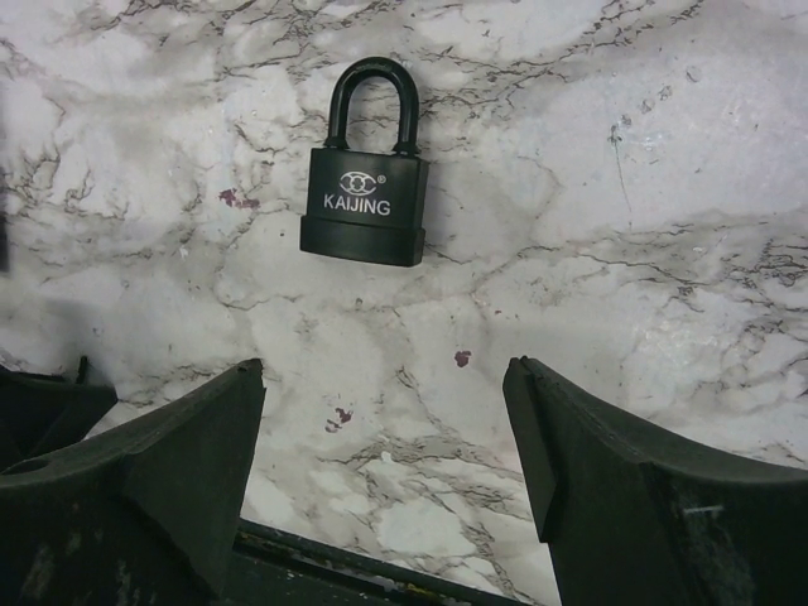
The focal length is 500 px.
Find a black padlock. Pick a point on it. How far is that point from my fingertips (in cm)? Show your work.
Where the fingertips would meet: at (388, 371), depth ~ 14.9 cm
Black padlock: at (366, 196), depth ~ 21.6 cm
Forward = object depth - fingertip depth = 21.6 - 14.9 = 6.7 cm
Right of the fingertips ~ -1.2 cm
Down from the fingertips ~ -6.8 cm
Straight-line distance = sqrt(forward**2 + right**2 + down**2) = sqrt(6.7**2 + (-1.2)**2 + (-6.8)**2) = 9.6 cm
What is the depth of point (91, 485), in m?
0.068
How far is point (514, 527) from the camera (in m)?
0.266
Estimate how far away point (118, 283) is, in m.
0.308
